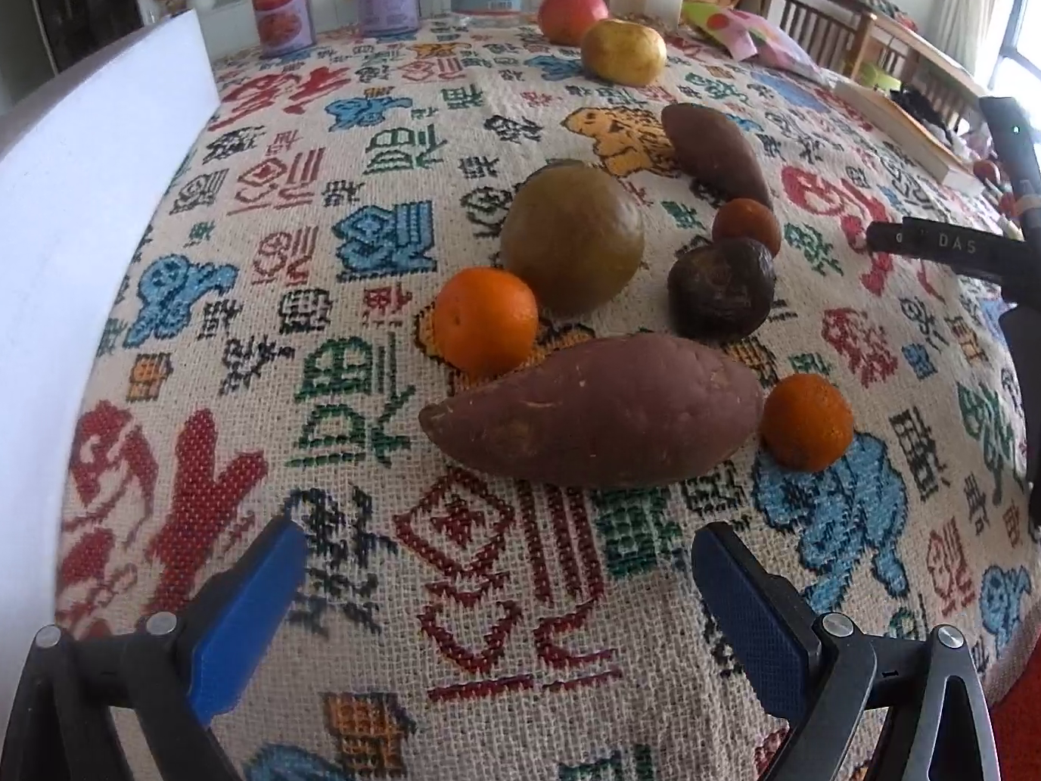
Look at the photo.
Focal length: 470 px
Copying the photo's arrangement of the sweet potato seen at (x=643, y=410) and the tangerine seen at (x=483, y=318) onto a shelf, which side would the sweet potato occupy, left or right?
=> Right
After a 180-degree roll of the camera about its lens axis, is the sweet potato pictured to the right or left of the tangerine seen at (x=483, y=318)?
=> Left
